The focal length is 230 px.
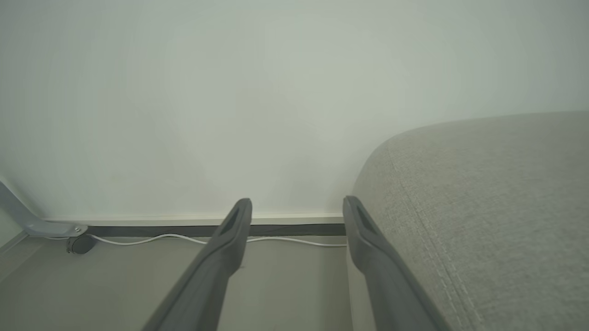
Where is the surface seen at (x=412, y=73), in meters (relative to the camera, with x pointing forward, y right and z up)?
(0.376, 0.198, 0.185)

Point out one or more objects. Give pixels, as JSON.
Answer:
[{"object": "grey metal leg", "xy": [37, 221]}, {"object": "white cable", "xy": [174, 235]}]

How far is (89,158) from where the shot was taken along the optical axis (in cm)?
54.5

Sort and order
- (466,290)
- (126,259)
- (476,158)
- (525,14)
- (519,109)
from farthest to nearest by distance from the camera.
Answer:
1. (126,259)
2. (519,109)
3. (525,14)
4. (476,158)
5. (466,290)

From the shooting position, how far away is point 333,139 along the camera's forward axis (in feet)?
1.505

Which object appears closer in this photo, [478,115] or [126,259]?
[478,115]

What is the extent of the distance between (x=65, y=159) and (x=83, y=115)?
0.168m

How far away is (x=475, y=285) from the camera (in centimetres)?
11.2

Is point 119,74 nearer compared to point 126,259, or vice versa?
point 119,74

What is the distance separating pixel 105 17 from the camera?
0.368 m

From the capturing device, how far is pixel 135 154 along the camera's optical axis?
0.524 metres

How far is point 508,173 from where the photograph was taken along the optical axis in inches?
6.14

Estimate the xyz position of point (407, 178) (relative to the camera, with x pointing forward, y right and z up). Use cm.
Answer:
(20.4, 10.2, 0.4)

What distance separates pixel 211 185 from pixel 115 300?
0.343m

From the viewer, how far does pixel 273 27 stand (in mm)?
358

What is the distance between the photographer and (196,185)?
561 millimetres

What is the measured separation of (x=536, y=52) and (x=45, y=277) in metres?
1.195

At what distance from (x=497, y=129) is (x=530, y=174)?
0.292 feet
